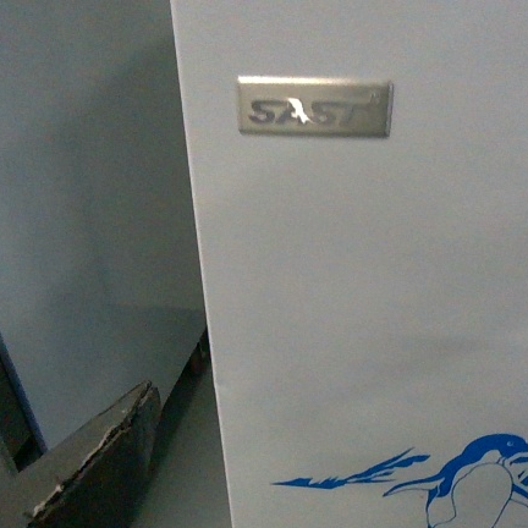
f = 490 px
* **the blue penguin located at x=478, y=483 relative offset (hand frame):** Right: 10.7 centimeters; down: 20.5 centimeters; forward: 14.7 centimeters.
